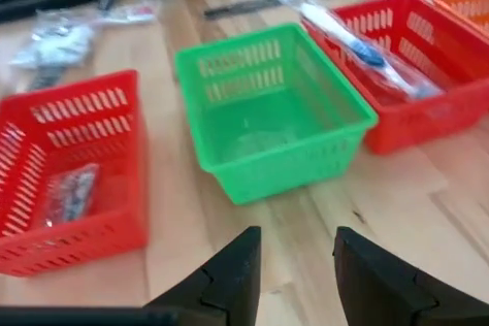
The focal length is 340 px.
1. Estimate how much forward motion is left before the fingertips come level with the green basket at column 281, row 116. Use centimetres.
20.8 cm.
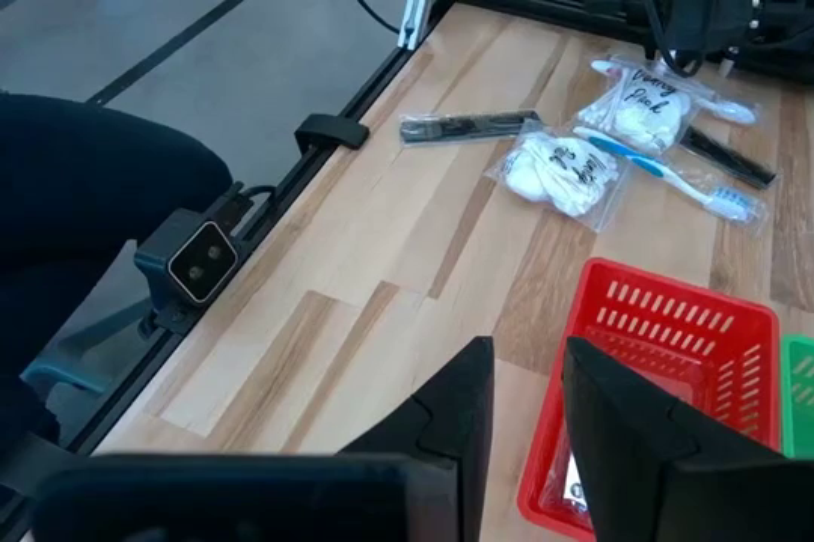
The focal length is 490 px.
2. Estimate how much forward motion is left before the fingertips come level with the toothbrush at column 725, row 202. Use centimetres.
29.9 cm.
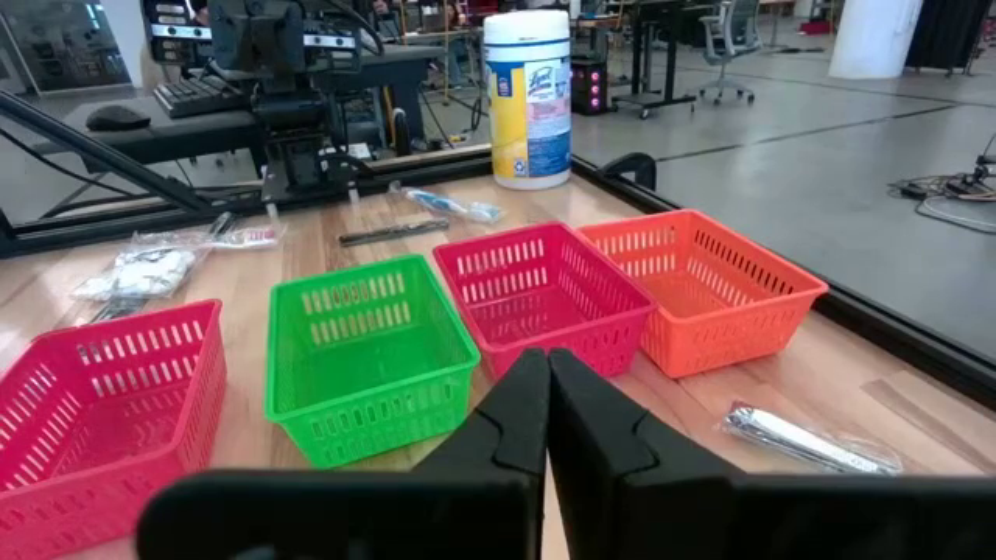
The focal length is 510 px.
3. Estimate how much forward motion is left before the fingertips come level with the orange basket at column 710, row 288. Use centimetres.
29.4 cm.
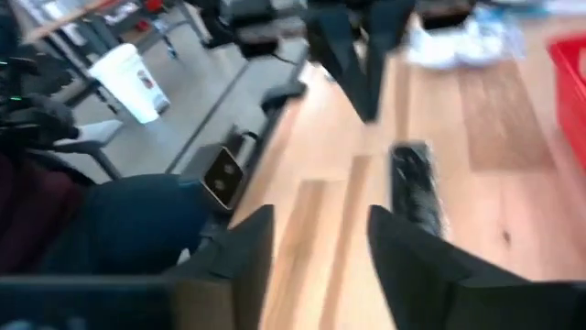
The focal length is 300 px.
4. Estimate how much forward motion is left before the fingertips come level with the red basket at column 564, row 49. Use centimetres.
9.8 cm.
